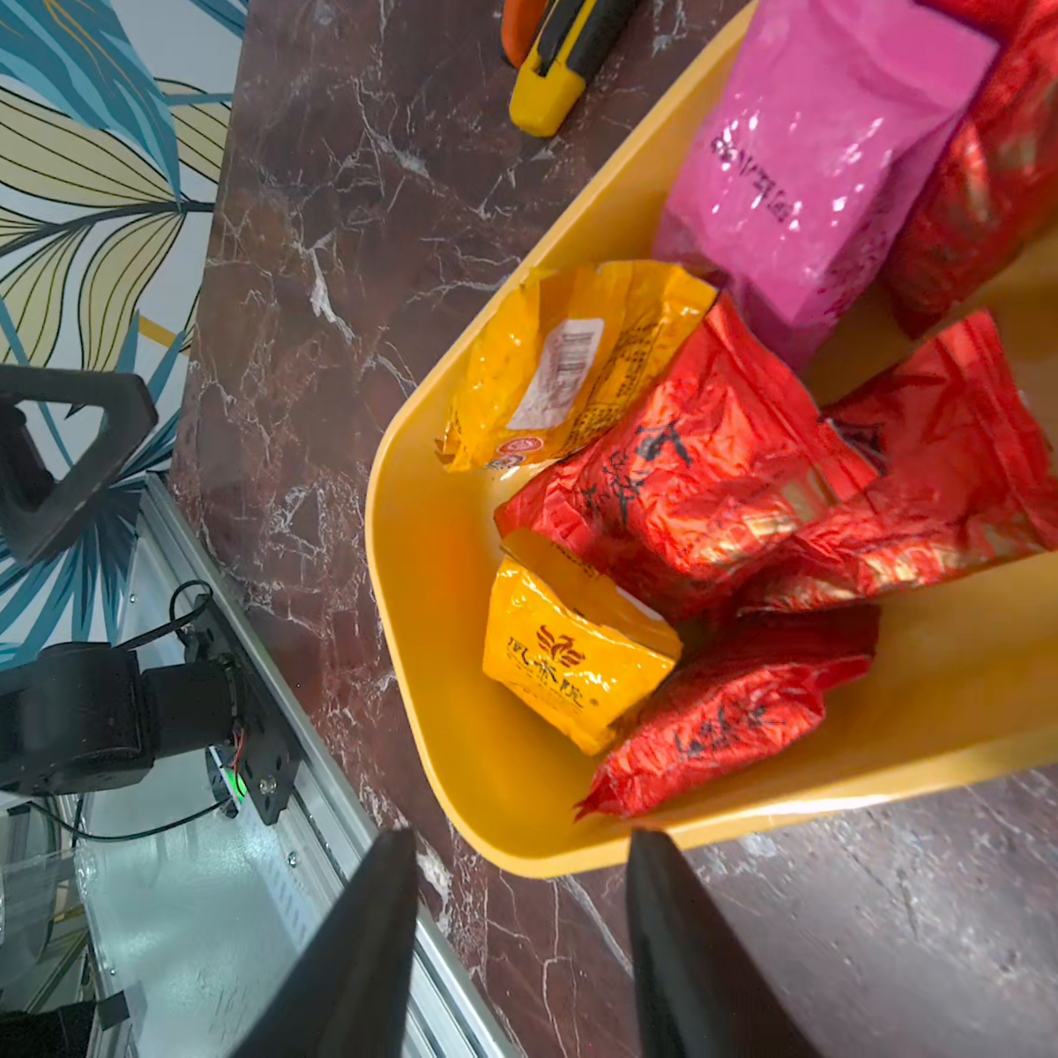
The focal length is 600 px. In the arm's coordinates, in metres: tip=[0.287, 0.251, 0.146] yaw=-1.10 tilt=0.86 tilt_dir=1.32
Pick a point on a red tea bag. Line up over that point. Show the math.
Red tea bag: pixel (723, 465)
Spot straight below the gripper: (722, 745)
Offset right in the picture: about 0.003 m
Offset up in the picture: about 0.068 m
Picture right, in the arm's axes = (cos(yaw), sin(yaw)) = (cos(-1.10), sin(-1.10)) = (0.454, -0.891)
Picture up, in the arm's axes = (-sin(yaw), cos(yaw)) = (0.891, 0.454)
Move = offset right * picture right + offset up * picture up = 0.003 * (0.454, -0.891) + 0.068 * (0.891, 0.454) = (0.062, 0.028) m
Goal = tip + move = (0.287, 0.251) + (0.062, 0.028) = (0.349, 0.279) m
Length of the move = sqrt(0.062^2 + 0.028^2) = 0.068 m
Lined up before moving (within 0.02 m)? 0.068 >= 0.02, so no
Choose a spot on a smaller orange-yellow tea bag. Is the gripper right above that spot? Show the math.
Smaller orange-yellow tea bag: pixel (582, 648)
Spot straight below the gripper: (722, 745)
Offset right in the picture: about -0.037 m
Offset up in the picture: about 0.021 m
Picture right, in the arm's axes = (cos(yaw), sin(yaw)) = (cos(-1.10), sin(-1.10)) = (0.454, -0.891)
Picture up, in the arm's axes = (-sin(yaw), cos(yaw)) = (0.891, 0.454)
Move = offset right * picture right + offset up * picture up = -0.037 * (0.454, -0.891) + 0.021 * (0.891, 0.454) = (0.002, 0.043) m
Goal = tip + move = (0.287, 0.251) + (0.002, 0.043) = (0.289, 0.294) m
Length of the move = sqrt(0.002^2 + 0.043^2) = 0.043 m
Lined up (within 0.02 m)? 0.043 >= 0.02, so no
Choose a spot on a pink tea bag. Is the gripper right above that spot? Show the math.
Pink tea bag: pixel (829, 126)
Spot straight below the gripper: (722, 745)
Offset right in the picture: about 0.035 m
Offset up in the picture: about 0.127 m
Picture right, in the arm's axes = (cos(yaw), sin(yaw)) = (cos(-1.10), sin(-1.10)) = (0.454, -0.891)
Picture up, in the arm's axes = (-sin(yaw), cos(yaw)) = (0.891, 0.454)
Move = offset right * picture right + offset up * picture up = 0.035 * (0.454, -0.891) + 0.127 * (0.891, 0.454) = (0.129, 0.026) m
Goal = tip + move = (0.287, 0.251) + (0.129, 0.026) = (0.416, 0.277) m
Length of the move = sqrt(0.129^2 + 0.026^2) = 0.132 m
Lined up (within 0.02 m)? 0.132 >= 0.02, so no
